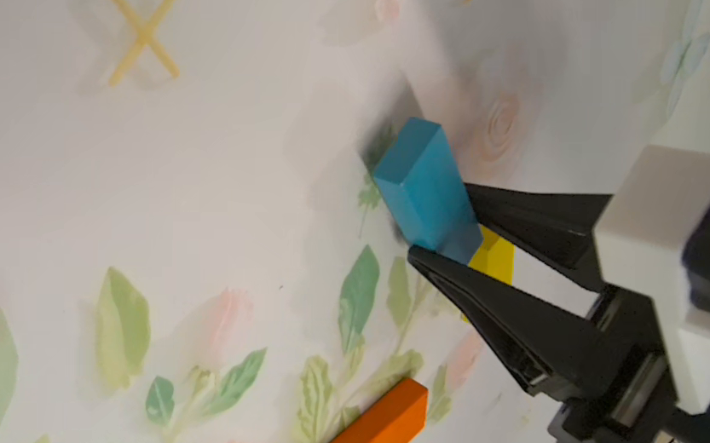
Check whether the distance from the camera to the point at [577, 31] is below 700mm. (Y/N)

Y

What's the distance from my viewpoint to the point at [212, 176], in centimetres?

~18.5cm

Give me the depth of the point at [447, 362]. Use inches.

~15.3in

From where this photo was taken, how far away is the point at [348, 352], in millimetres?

~289mm

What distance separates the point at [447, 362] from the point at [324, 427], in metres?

~0.119m

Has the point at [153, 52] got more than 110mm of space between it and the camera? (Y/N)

Y

